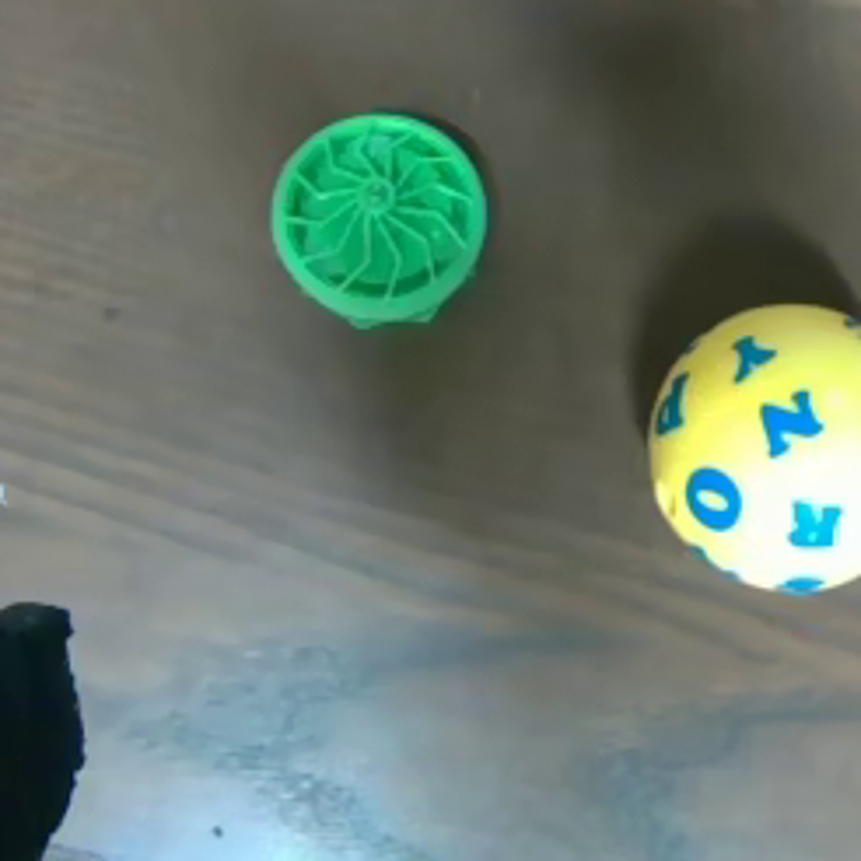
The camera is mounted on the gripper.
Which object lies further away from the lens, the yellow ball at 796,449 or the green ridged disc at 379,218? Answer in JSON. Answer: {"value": "green ridged disc"}
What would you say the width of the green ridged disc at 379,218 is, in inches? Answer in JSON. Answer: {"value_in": 2.1}
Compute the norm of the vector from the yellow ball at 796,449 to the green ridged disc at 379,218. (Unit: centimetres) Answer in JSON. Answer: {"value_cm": 11.3}
